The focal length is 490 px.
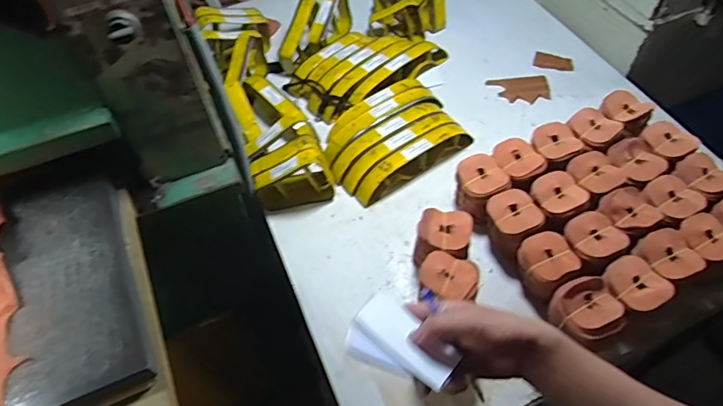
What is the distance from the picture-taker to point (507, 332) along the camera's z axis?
45.7 centimetres

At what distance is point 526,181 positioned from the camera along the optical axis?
0.732 m

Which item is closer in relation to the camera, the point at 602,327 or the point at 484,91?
the point at 602,327

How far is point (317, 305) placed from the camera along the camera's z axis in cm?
71.0

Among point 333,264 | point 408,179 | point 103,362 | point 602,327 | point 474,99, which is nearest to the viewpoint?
point 103,362

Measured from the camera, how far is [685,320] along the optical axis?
684 millimetres

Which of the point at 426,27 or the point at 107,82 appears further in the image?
the point at 426,27

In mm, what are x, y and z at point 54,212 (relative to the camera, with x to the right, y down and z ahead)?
(-382, 11, 612)

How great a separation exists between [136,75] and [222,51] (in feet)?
1.545

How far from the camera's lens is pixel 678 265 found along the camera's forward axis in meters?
0.636

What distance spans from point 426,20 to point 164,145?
644mm

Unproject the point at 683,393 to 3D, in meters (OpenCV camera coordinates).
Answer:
(0.867, 0.512, 1.322)

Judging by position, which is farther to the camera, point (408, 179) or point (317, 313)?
point (408, 179)

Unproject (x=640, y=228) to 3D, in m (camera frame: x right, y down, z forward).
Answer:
(0.376, 0.034, 0.662)

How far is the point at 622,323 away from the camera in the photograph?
0.602 metres

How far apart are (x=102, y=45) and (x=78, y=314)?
0.283 metres

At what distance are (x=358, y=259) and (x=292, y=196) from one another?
163 mm

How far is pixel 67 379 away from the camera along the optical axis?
1.613 ft

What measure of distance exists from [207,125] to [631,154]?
0.618 meters

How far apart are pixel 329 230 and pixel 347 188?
0.081 meters

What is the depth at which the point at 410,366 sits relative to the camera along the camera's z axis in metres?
0.448

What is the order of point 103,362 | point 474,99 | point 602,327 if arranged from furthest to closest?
point 474,99 → point 602,327 → point 103,362

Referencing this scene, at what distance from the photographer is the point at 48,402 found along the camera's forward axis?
1.577 feet
